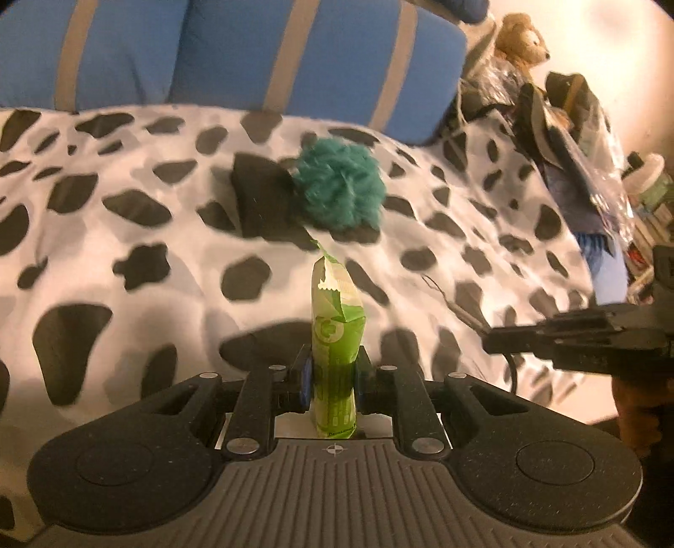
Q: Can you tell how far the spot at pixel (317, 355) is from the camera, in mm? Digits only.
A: 124
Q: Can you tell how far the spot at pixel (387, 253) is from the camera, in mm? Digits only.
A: 399
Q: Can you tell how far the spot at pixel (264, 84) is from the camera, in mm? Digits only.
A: 458
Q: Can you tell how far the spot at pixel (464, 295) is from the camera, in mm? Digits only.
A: 391
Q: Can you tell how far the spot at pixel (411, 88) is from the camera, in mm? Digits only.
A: 550
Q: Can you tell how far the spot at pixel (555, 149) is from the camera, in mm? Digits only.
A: 561
